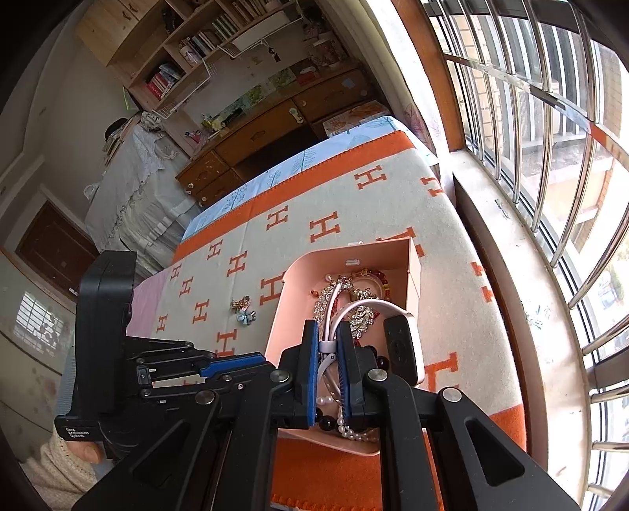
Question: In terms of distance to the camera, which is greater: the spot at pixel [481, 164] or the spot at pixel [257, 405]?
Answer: The spot at pixel [481, 164].

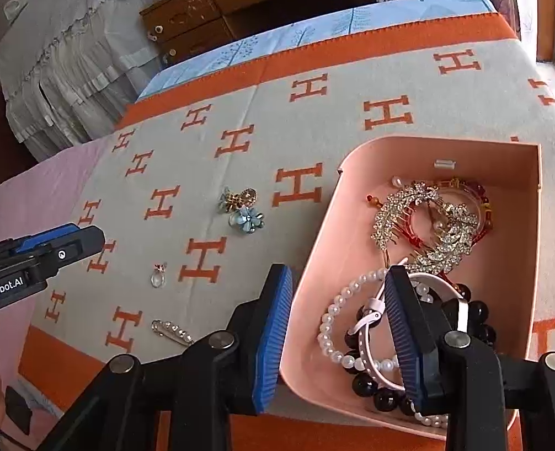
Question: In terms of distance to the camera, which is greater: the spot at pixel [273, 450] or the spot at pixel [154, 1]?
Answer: The spot at pixel [154, 1].

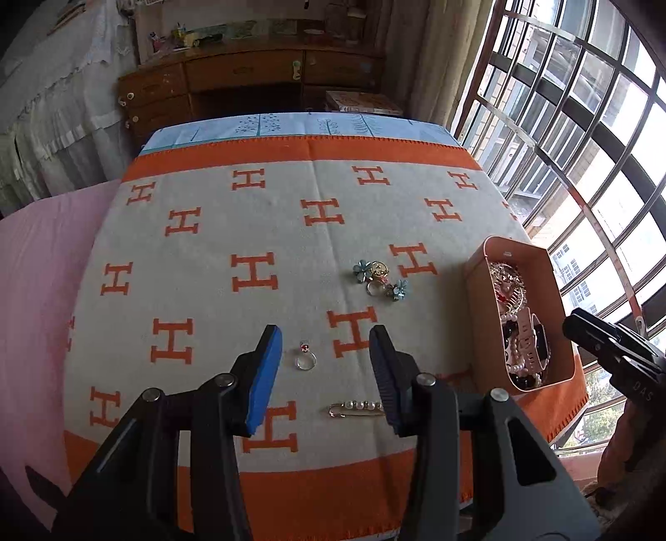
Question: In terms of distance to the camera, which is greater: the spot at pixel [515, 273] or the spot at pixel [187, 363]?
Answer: The spot at pixel [515, 273].

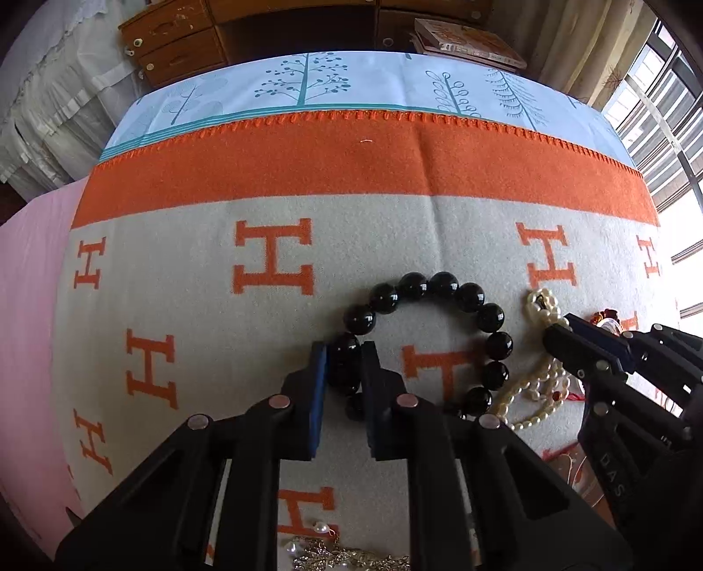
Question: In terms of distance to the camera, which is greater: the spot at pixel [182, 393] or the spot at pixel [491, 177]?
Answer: The spot at pixel [491, 177].

